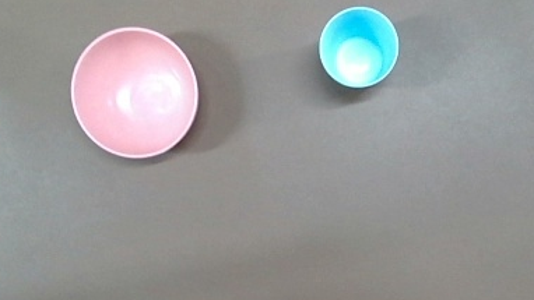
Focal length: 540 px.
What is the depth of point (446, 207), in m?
0.62
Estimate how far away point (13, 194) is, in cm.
63.4
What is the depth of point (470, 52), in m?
0.60
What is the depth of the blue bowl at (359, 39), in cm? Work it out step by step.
Actual span: about 8.4 cm
Edge pixels: (358, 7), (358, 87)
Span in pixels = 87 - 7 = 80 px
Distance = focal length * actual span / span in pixels = 540 * 8.4 / 80 = 56.7 cm
